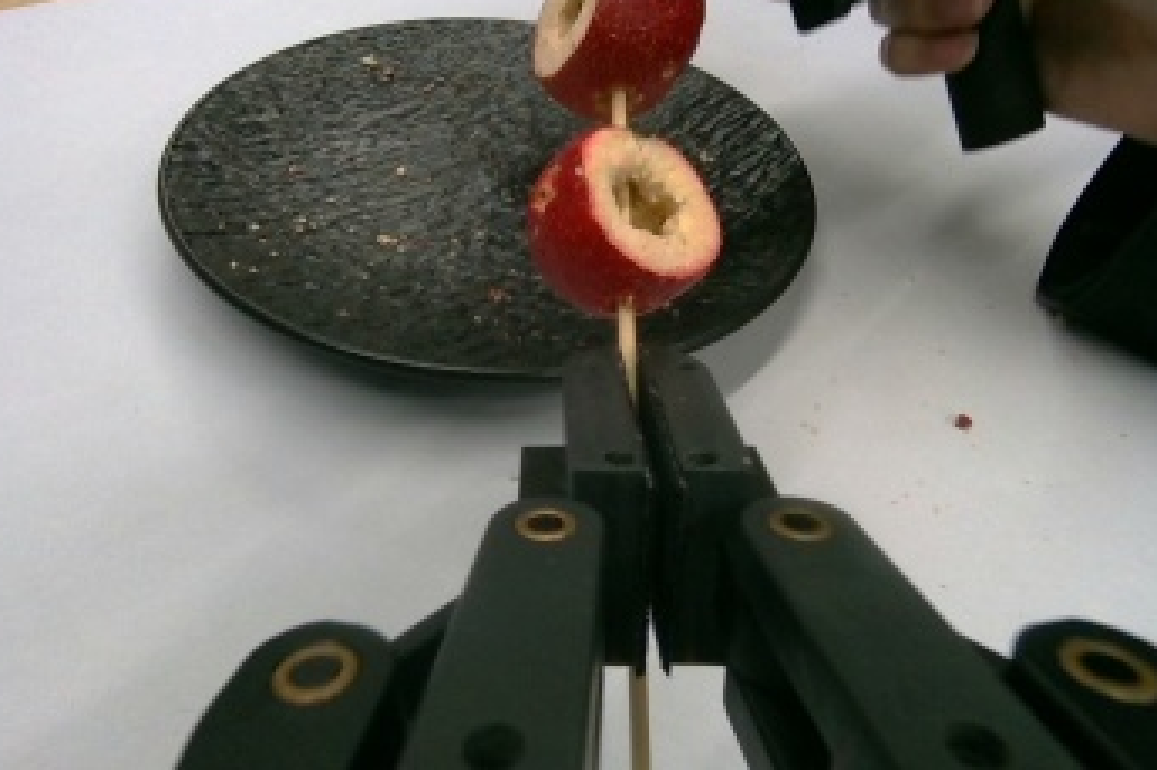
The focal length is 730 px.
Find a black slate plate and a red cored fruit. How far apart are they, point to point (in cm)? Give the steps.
Black slate plate: at (354, 159), depth ≈ 25.1 cm
Red cored fruit: at (627, 237), depth ≈ 10.6 cm
Offset across the image ≈ 9.5 cm
Depth offset = 25.1 − 10.6 = 14.5 cm
Distance = √(offset across the image² + depth offset²) = √(9.5² + 14.5²) = 17.3 cm
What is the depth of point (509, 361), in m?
0.18
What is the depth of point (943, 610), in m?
0.17
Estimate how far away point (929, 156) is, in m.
0.31
